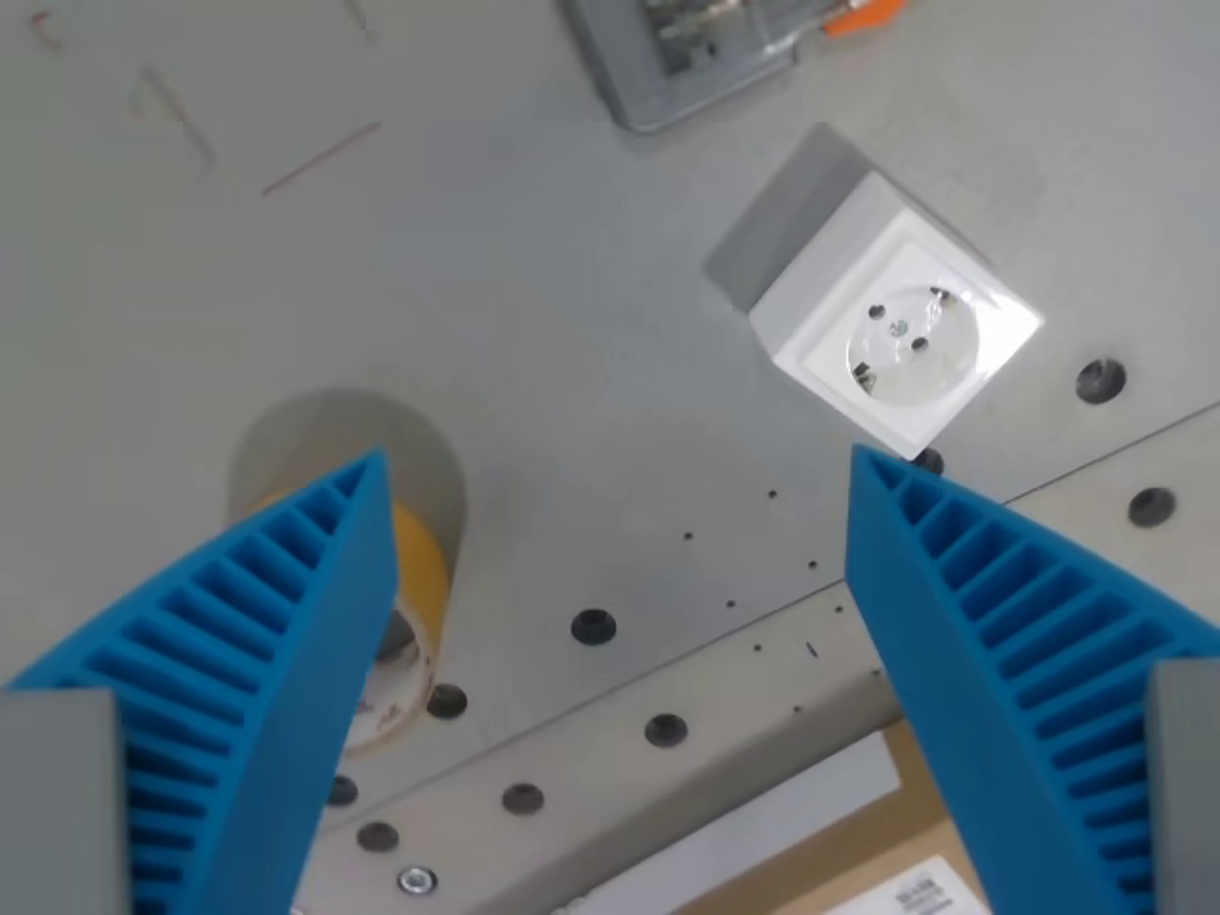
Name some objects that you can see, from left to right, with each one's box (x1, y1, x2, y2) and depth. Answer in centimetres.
1. yellow tape roll: [345, 503, 450, 753]; 42.9 cm
2. clear plastic case: [564, 0, 850, 133]; 35.1 cm
3. cardboard box: [681, 722, 986, 915]; 43.9 cm
4. white power socket: [749, 172, 1043, 458]; 37.2 cm

